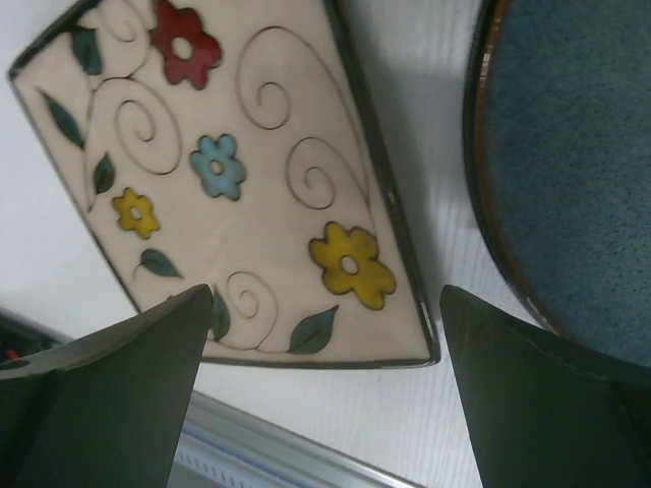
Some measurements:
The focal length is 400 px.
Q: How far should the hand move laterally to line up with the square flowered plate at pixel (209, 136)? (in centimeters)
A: left by 6 cm
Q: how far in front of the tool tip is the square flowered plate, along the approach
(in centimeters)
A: 9 cm
